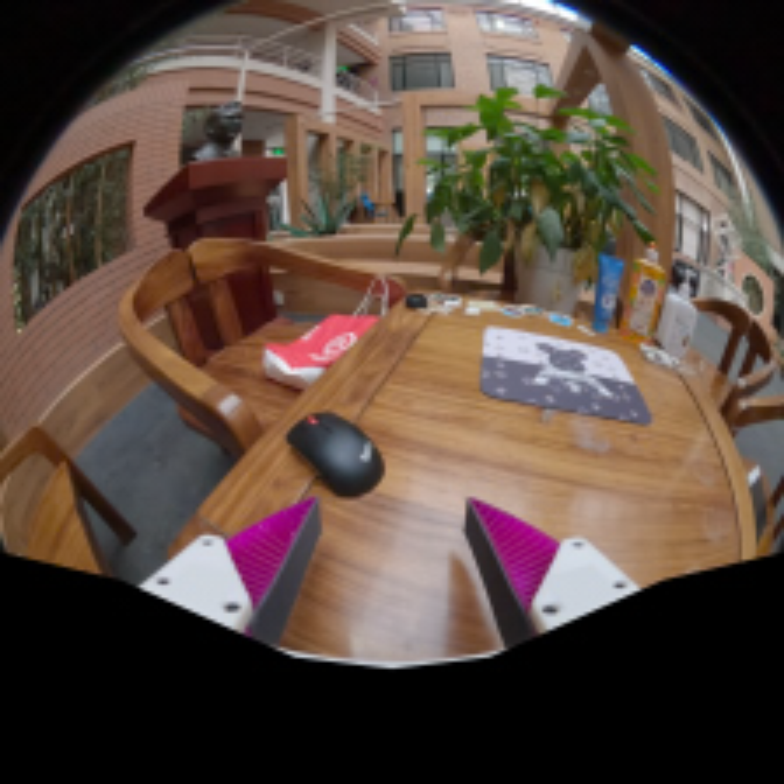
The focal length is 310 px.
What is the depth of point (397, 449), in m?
0.285
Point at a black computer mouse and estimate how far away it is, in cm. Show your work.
Location: (337, 453)
Opposite edges: (316, 474), (358, 432)
Span in pixels = √((358 − 316)² + (474 − 432)²) = 59 px
Real span ≈ 5.1 cm
Depth = focal length × real span / span in pixels = 310 × 5.1 / 59 = 26.8 cm
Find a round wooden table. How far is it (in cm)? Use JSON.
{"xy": [439, 474], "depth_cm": 26.0}
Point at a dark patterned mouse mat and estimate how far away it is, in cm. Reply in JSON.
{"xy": [565, 372], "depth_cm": 38.4}
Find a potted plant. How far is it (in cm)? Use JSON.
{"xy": [533, 194], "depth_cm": 72.6}
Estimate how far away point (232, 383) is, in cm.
70.1
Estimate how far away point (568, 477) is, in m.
0.244
